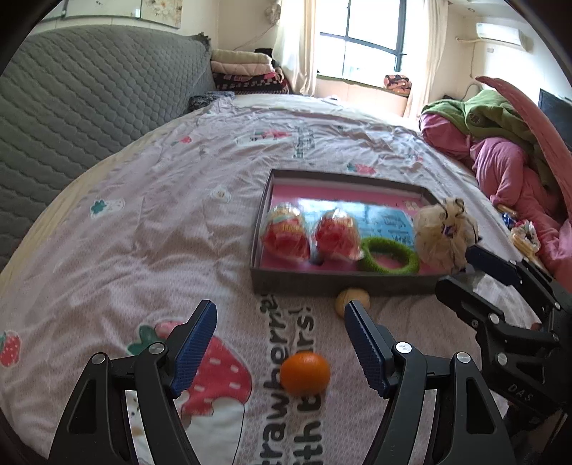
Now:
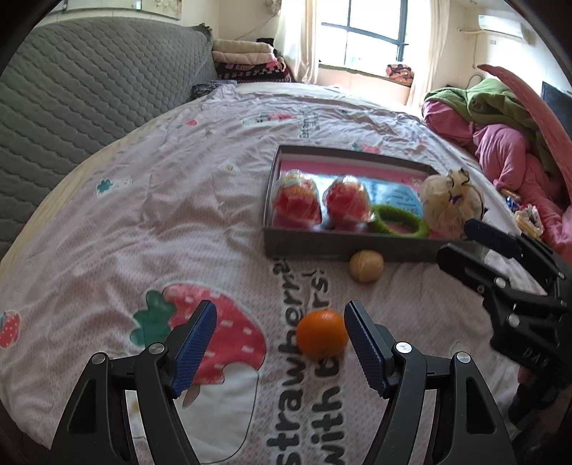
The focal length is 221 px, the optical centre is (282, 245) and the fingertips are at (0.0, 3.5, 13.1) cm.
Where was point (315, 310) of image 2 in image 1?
[300, 349]
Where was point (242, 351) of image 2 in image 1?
[230, 387]
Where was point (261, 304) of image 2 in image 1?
[247, 344]
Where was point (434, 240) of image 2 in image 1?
[424, 275]
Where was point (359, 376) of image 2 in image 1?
[340, 411]
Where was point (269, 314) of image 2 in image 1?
[255, 353]
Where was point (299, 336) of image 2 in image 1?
[282, 375]
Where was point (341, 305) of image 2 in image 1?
[325, 343]
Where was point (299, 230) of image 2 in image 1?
[286, 270]
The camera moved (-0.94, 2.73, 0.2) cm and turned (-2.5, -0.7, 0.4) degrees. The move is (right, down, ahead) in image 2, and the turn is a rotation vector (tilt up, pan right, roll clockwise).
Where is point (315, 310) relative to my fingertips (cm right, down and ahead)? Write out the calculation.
In image 1: (300, 349)
Lens distortion: too large to triangulate
Estimated depth ≈ 17.5 cm
Right of the camera ≈ 2.7 cm
Down from the camera ≈ 5.3 cm
Offset = (right, down, depth) - fingertips = (2.7, 5.3, 17.5) - (0.0, 3.5, 13.1) = (2.7, 1.8, 4.4) cm
Would closing now pinch that exact spot? no
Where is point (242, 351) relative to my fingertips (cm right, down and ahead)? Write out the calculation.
In image 1: (230, 387)
Lens distortion: too large to triangulate
Estimated depth ≈ 14.6 cm
Right of the camera ≈ -2.9 cm
Down from the camera ≈ 7.7 cm
Offset = (right, down, depth) - fingertips = (-2.9, 7.7, 14.6) - (0.0, 3.5, 13.1) = (-2.9, 4.2, 1.5) cm
Would closing now pinch that exact spot? no
